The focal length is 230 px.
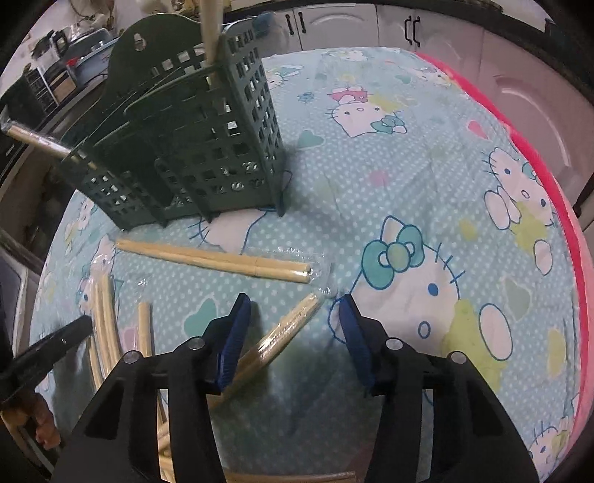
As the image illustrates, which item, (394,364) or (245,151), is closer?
(394,364)

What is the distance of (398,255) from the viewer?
0.12 meters

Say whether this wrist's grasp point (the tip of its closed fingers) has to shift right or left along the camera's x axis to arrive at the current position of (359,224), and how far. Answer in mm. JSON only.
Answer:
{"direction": "right", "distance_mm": 39}

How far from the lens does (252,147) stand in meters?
0.11

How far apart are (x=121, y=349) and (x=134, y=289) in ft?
0.17

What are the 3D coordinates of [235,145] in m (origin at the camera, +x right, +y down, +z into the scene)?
(-0.032, -0.053, 0.113)

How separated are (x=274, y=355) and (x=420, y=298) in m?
0.09

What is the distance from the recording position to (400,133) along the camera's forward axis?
0.572 feet

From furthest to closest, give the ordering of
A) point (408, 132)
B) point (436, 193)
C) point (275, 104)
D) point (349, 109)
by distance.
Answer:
point (275, 104) > point (349, 109) > point (408, 132) > point (436, 193)

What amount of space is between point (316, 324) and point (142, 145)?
145 millimetres

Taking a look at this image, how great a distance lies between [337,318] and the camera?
0.11 metres

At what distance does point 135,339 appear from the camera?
0.13 metres

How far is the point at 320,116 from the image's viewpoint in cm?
20.8

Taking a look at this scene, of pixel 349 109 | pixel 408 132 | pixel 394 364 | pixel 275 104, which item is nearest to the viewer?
pixel 394 364

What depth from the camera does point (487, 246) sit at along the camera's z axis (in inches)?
4.37

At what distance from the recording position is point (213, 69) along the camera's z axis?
0.07 m

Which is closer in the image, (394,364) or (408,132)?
(394,364)

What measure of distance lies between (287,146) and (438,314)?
17.5 centimetres

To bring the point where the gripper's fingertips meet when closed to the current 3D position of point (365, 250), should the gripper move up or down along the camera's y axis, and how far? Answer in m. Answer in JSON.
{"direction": "up", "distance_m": 0.033}

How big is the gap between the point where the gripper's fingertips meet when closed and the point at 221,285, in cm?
4.9

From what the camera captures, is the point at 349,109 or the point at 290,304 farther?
the point at 349,109

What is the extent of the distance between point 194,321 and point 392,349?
11.4 cm

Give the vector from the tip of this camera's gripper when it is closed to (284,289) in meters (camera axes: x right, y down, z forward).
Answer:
(-0.007, -0.011, -0.001)

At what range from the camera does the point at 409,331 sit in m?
0.10

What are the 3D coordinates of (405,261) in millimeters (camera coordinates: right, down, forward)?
(64, 10, 121)

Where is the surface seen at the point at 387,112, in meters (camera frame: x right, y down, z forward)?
(0.096, -0.136, 0.194)
